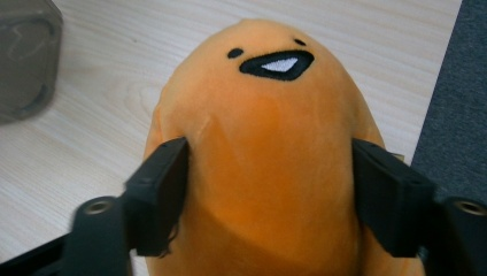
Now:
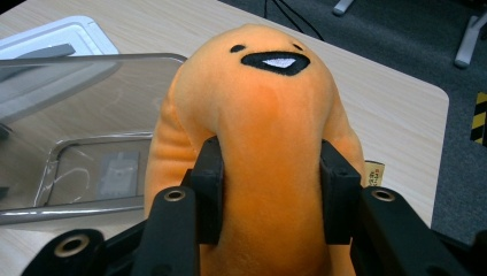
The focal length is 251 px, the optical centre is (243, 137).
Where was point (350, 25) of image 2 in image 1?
out of view
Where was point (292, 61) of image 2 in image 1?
on the gripper
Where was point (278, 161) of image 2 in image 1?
moved
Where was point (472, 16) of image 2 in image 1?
out of view
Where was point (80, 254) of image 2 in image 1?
on the gripper
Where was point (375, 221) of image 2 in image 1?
on the gripper
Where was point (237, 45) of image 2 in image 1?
moved
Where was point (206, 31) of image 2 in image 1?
out of view
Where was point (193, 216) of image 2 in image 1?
on the gripper
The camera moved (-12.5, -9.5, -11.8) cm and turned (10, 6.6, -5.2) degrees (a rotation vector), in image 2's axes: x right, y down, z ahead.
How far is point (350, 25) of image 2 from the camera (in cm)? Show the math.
In image 1: out of view, so can't triangulate
Depth by eye ≈ 154.5 cm
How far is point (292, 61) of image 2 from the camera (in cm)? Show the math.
In image 1: it moves with the camera, so can't triangulate
Depth by eye ≈ 8.9 cm
